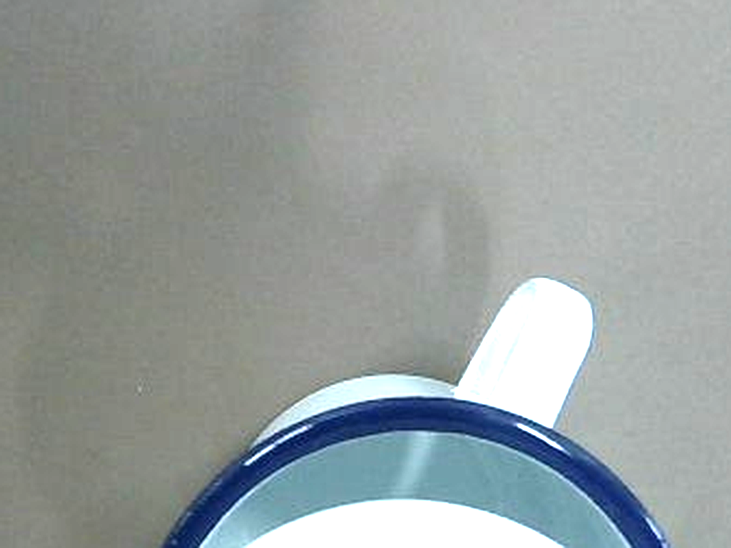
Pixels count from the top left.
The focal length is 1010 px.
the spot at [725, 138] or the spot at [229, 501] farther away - the spot at [725, 138]
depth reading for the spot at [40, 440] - 29.0 centimetres
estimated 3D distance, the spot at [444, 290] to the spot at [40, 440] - 12.5 centimetres
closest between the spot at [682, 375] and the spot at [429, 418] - the spot at [429, 418]
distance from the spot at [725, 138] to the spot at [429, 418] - 14.9 centimetres
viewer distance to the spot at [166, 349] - 29.0 centimetres
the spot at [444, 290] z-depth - 29.1 centimetres
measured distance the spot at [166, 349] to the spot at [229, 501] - 10.5 centimetres
